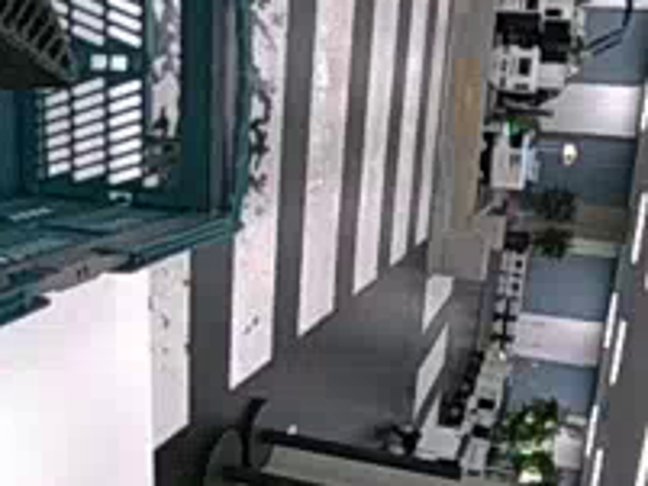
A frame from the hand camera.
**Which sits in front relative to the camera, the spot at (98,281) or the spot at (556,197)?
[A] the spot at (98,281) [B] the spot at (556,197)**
[A]

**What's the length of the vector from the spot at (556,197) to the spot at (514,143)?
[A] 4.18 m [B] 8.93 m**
[A]

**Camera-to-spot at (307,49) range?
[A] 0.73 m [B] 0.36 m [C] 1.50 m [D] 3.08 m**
[D]

